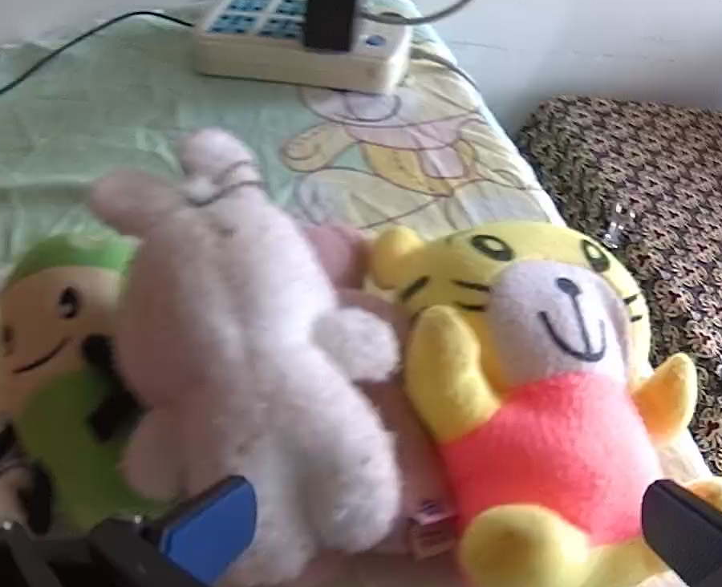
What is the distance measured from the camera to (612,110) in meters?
0.70

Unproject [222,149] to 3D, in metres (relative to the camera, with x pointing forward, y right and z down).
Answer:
(0.219, -0.053, -0.054)

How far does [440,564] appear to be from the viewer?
0.761ft

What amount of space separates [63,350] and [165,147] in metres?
0.21

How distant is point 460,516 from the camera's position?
0.20 metres

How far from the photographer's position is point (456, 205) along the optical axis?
0.37 m

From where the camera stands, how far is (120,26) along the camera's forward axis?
0.48 meters

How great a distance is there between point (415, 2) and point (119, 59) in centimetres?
31.5

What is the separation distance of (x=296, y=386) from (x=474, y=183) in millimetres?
246

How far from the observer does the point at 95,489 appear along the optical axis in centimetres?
19.3

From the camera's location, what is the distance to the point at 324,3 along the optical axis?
37.6 centimetres

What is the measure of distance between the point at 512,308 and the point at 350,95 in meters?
0.27

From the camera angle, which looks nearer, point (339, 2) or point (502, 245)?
point (502, 245)

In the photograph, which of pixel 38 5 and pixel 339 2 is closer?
pixel 339 2

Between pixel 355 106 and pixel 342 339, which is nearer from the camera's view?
pixel 342 339

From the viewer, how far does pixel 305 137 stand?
1.299 feet

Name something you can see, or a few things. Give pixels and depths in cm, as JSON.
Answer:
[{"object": "white rabbit", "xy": [261, 359], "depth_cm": 17.9}]

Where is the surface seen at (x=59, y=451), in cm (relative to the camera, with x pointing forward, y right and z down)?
(19.5, -11.3, 5.5)
